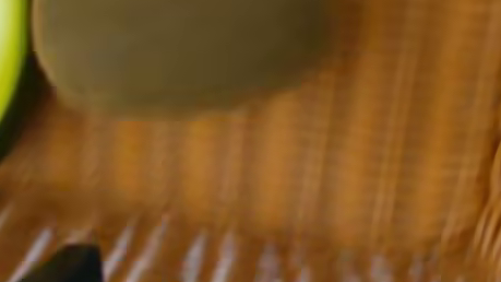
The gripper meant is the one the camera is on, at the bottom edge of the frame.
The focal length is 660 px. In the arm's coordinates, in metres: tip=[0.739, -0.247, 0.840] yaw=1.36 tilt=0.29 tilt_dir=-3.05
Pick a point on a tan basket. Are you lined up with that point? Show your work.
Tan basket: pixel (360, 218)
Spot straight below the gripper: (340, 154)
Offset right in the picture ≈ 0.007 m
Offset up in the picture ≈ -0.023 m
Picture right, in the arm's axes = (cos(yaw), sin(yaw)) = (cos(1.36), sin(1.36)) = (0.209, 0.978)
Picture up, in the arm's axes = (-sin(yaw), cos(yaw)) = (-0.978, 0.209)
Move = offset right × picture right + offset up × picture up = 0.007 × (0.209, 0.978) + (-0.023) × (-0.978, 0.209) = (0.024, 0.002) m
Target = tip + move = (0.739, -0.247) + (0.024, 0.002) = (0.763, -0.245) m
Length of the move = √(0.024² + 0.002²) = 0.024 m
Lined up (within 0.02 m)? 0.024 ≥ 0.02, so no
